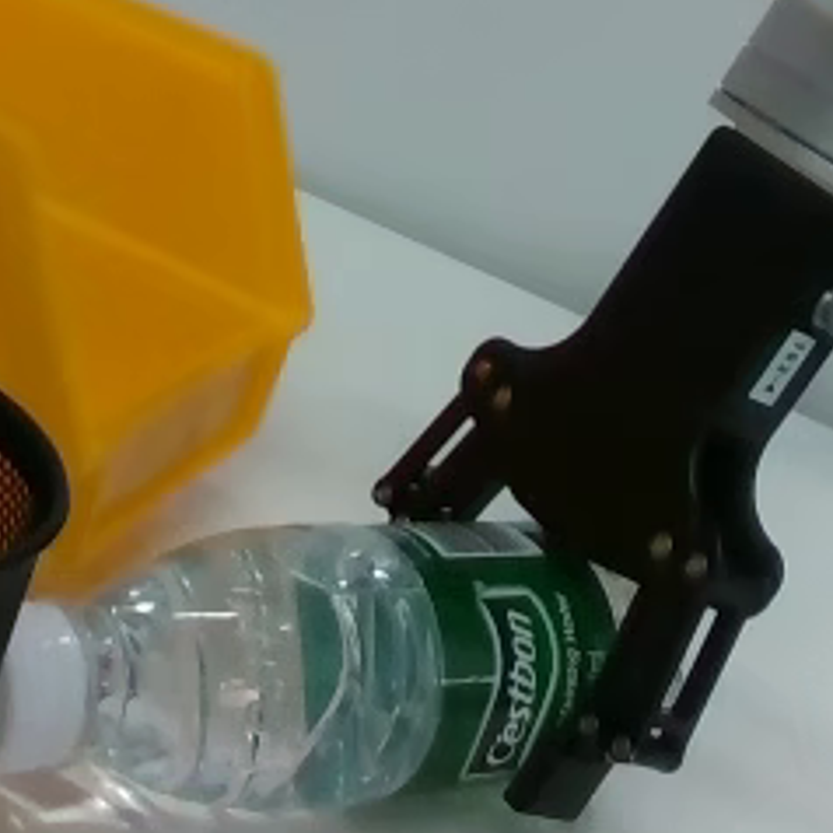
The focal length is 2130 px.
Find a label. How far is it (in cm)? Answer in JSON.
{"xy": [526, 621], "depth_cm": 45.0}
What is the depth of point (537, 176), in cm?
86.1
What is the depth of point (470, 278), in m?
0.84
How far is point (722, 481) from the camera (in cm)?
45.3
